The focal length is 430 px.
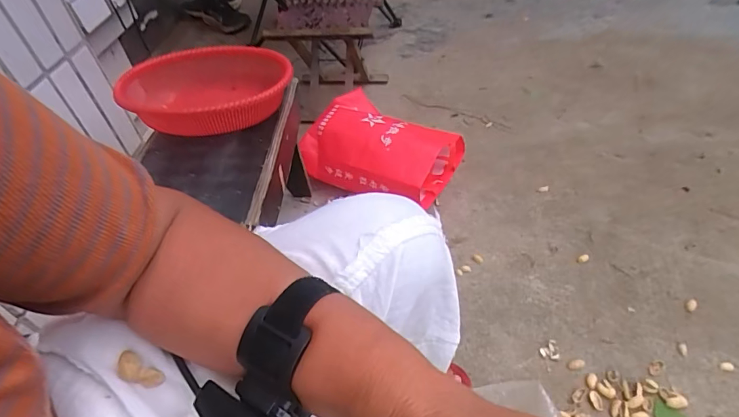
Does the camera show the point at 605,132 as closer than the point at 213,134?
No

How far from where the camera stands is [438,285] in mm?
339

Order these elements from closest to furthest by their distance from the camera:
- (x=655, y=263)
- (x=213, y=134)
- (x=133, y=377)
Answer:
1. (x=133, y=377)
2. (x=213, y=134)
3. (x=655, y=263)

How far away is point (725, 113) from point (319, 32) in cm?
128.9

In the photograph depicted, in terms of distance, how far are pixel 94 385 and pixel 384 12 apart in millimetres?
2182

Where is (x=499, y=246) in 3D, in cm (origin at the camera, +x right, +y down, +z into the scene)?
(28.1, 8.3, 92.8)

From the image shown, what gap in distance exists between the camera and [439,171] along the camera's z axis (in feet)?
3.746

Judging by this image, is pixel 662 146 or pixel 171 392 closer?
pixel 171 392

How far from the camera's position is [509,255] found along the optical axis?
0.910m

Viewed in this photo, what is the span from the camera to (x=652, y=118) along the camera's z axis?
52.57 inches

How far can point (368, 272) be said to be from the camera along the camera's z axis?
295 mm

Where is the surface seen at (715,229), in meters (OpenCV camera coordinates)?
(0.777, 0.048, 0.964)

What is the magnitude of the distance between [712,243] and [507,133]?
0.571 metres

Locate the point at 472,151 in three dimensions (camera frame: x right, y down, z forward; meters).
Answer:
(0.295, -0.163, 1.224)

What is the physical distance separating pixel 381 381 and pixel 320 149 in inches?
34.23

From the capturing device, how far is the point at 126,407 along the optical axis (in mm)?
265

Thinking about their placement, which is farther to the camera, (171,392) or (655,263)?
(655,263)

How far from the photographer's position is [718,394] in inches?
27.33

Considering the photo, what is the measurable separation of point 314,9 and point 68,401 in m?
1.413

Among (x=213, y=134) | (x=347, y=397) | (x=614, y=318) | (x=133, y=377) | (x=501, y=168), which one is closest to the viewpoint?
(x=347, y=397)

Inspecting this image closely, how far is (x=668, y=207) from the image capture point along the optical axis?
1.022 m

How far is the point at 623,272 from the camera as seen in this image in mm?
876

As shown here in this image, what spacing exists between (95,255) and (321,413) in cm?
14.7
